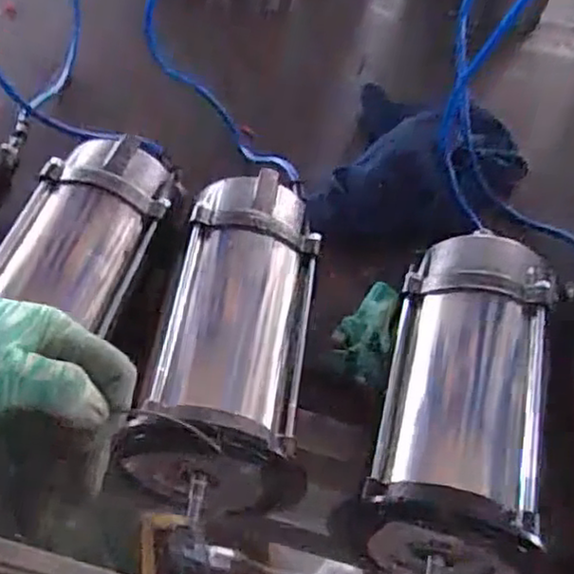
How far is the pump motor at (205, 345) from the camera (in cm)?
52.9
